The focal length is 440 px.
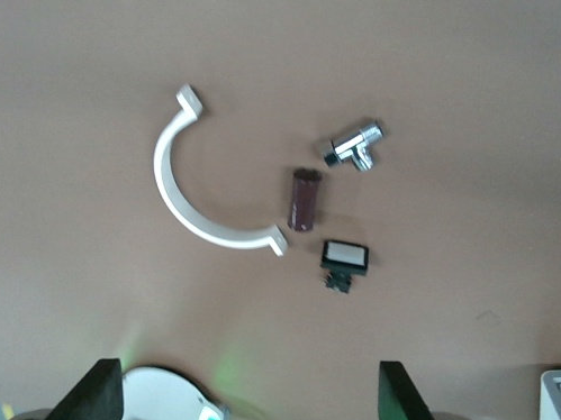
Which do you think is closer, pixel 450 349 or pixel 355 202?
pixel 355 202

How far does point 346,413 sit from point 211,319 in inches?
9.89

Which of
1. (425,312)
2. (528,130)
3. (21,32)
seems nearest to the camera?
(528,130)

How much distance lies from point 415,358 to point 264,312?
0.203 m

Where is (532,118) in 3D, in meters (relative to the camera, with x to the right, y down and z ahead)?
(0.220, -0.080, 0.382)

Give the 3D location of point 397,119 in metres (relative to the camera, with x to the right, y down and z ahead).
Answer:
(0.108, -0.083, 0.404)

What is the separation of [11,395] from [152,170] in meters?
0.612

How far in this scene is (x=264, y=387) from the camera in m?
0.642

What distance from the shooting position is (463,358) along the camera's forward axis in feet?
1.770

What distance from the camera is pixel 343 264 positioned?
45.9 centimetres

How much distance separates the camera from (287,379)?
62.1 centimetres

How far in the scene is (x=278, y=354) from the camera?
0.598 metres

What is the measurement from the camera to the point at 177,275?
21.93 inches

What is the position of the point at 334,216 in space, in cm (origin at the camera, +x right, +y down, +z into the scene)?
(5.8, 0.7, 46.9)

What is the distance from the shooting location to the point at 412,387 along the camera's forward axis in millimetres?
129

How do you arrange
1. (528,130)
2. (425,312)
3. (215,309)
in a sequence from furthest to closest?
(215,309) > (425,312) > (528,130)

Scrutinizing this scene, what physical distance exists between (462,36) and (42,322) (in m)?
0.678

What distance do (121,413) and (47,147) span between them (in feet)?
1.381

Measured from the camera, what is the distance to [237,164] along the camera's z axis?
18.05 inches

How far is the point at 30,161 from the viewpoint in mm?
506

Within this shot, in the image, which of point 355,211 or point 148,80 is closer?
point 148,80

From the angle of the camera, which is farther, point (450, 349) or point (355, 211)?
point (450, 349)

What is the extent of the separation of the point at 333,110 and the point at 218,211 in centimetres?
17.4
